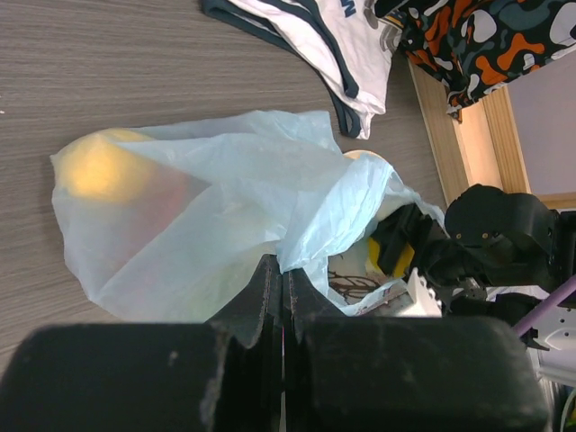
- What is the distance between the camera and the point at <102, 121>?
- It's about 0.339 metres away.
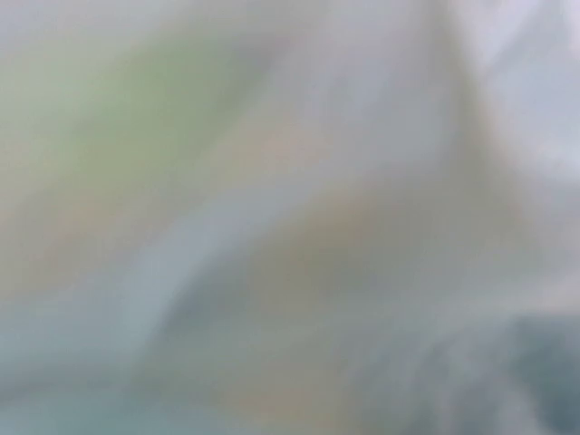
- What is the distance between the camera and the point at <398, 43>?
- It's about 0.158 metres away.
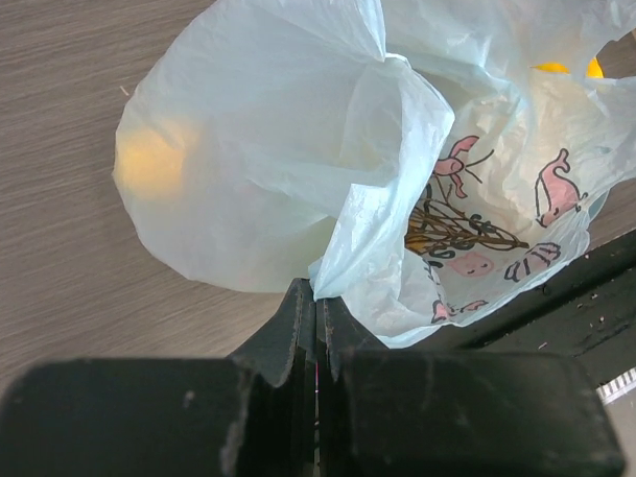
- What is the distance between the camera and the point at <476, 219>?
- It's about 0.373 metres away.
